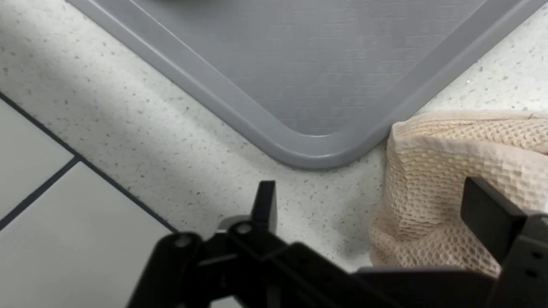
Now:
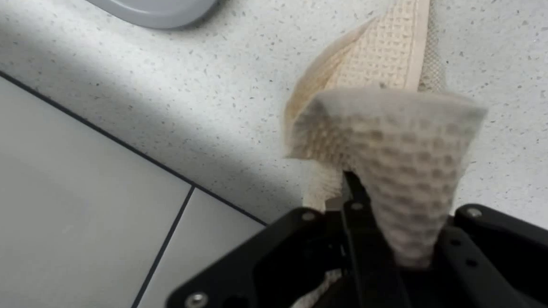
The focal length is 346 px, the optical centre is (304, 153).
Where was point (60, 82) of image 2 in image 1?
[159, 186]
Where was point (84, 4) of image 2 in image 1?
[226, 131]
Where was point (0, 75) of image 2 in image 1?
[96, 172]
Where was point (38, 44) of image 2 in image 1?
[157, 154]
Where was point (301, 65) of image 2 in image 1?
hidden
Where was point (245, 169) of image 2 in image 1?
hidden
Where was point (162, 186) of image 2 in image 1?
hidden
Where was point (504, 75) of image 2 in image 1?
out of view
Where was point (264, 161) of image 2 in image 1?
hidden
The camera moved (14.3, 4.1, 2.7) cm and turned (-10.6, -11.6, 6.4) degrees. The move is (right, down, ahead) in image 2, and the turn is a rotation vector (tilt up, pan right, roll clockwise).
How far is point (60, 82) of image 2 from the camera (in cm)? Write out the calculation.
In image 1: (159, 186)
Lens distortion: small
With the camera's turn undone = (159, 186) rotated by (10.6, 11.6, -6.4) degrees = (237, 133)
Parallax in x = 237 - 60 = 177 px
Pixels from centre = 237 - 304 = -67 px
Depth = (focal length × move right - pixels from centre × move ahead) / parallax = (346 × 14.3 - (-67) × 2.7) / 177 = (4947.8 - (-180.9)) / 177 = 5128.7 / 177 = 29.0 cm
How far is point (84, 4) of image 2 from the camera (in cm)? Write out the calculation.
In image 1: (226, 131)
Lens distortion: small
With the camera's turn undone = (226, 131) rotated by (10.6, 11.6, -6.4) degrees = (291, 72)
Parallax in x = 291 - 84 = 207 px
Pixels from centre = 291 - 304 = -13 px
Depth = (focal length × move right - pixels from centre × move ahead) / parallax = (346 × 14.3 - (-13) × 2.7) / 207 = (4947.8 - (-35.1)) / 207 = 4982.9 / 207 = 24.1 cm
